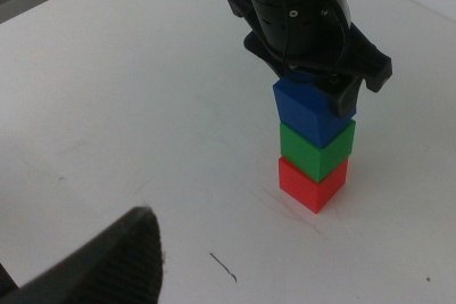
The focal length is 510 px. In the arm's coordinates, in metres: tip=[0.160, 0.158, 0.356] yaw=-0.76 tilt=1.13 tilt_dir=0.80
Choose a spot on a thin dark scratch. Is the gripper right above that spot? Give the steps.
Thin dark scratch: pixel (224, 266)
Going straight down, the gripper lands: below the image
Offset right in the image: about -0.066 m
Offset up in the image: about 0.166 m
Image right, in the arm's axes = (cos(yaw), sin(yaw)) = (cos(-0.76), sin(-0.76)) = (0.725, -0.689)
Image up, in the arm's axes = (-sin(yaw), cos(yaw)) = (0.689, 0.725)
Move = offset right * image right + offset up * image up = -0.066 * (0.725, -0.689) + 0.166 * (0.689, 0.725) = (0.067, 0.166) m
Target = tip + move = (0.160, 0.158) + (0.067, 0.166) = (0.227, 0.324) m
Distance to move = sqrt(0.067^2 + 0.166^2) = 0.179 m
Lined up (within 0.02 m)? 0.179 >= 0.02, so no
